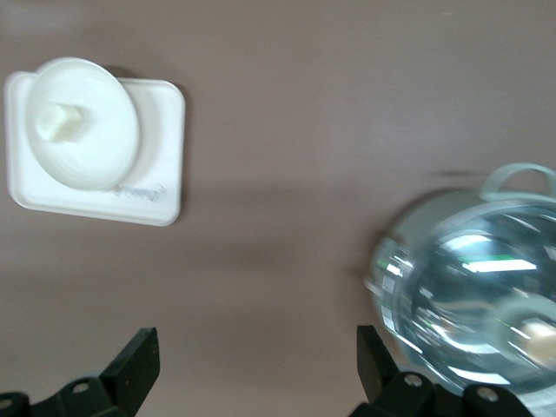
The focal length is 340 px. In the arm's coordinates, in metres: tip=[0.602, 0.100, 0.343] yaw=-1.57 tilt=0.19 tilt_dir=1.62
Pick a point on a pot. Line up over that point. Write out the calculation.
Pot: pixel (474, 296)
Where the gripper would land: (314, 220)
Error right in the picture ~ 0.213 m
Error up in the picture ~ -0.089 m
Picture right, in the arm's axes = (cos(yaw), sin(yaw)) = (cos(-1.57), sin(-1.57)) = (0.001, -1.000)
Picture up, in the arm's axes = (-sin(yaw), cos(yaw)) = (1.000, 0.001)
Move = error right * picture right + error up * picture up = 0.213 * (0.001, -1.000) + (-0.089) * (1.000, 0.001) = (-0.089, -0.213) m
Goal = tip + move = (0.602, 0.100) + (-0.089, -0.213) = (0.513, -0.113) m
Length of the move = sqrt((-0.089)**2 + (-0.213)**2) = 0.231 m
Lined up already (within 0.02 m)? 0.231 >= 0.02, so no
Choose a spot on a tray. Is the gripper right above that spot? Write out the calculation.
Tray: pixel (160, 156)
Where the gripper would land: (314, 220)
Error right in the picture ~ -0.242 m
Error up in the picture ~ 0.098 m
Picture right, in the arm's axes = (cos(yaw), sin(yaw)) = (cos(-1.57), sin(-1.57)) = (0.001, -1.000)
Picture up, in the arm's axes = (-sin(yaw), cos(yaw)) = (1.000, 0.001)
Move = error right * picture right + error up * picture up = -0.242 * (0.001, -1.000) + 0.098 * (1.000, 0.001) = (0.098, 0.242) m
Goal = tip + move = (0.602, 0.100) + (0.098, 0.242) = (0.700, 0.342) m
Length of the move = sqrt(0.098**2 + 0.242**2) = 0.261 m
Lined up (within 0.02 m)? 0.261 >= 0.02, so no
